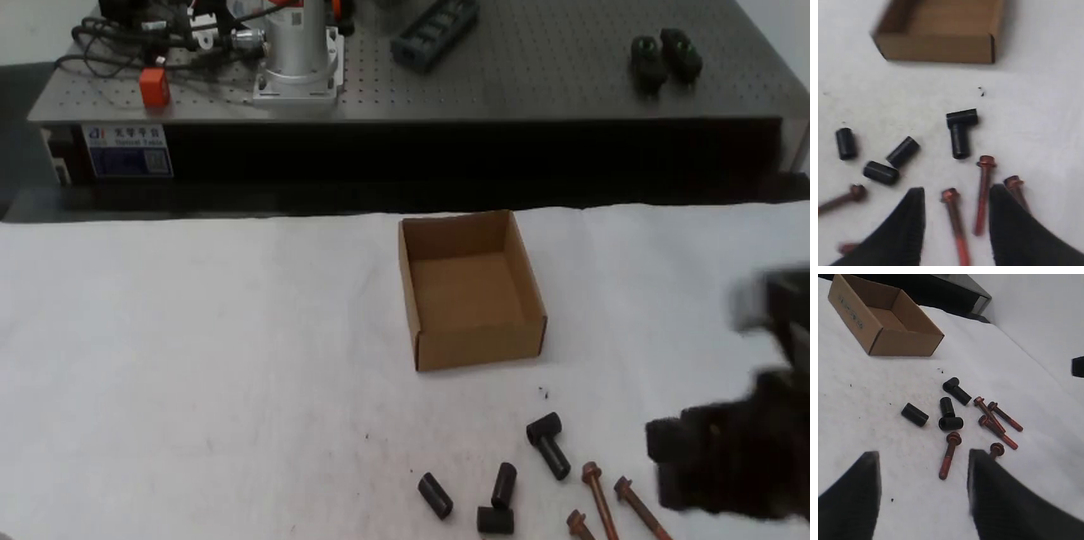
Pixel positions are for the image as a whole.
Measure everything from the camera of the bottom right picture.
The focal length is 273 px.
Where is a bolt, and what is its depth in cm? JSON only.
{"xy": [948, 453], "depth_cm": 33.0}
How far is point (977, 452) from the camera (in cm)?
11.3
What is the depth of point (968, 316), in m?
0.877
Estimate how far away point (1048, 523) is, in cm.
6.6
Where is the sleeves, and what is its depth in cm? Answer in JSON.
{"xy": [914, 414], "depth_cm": 34.5}
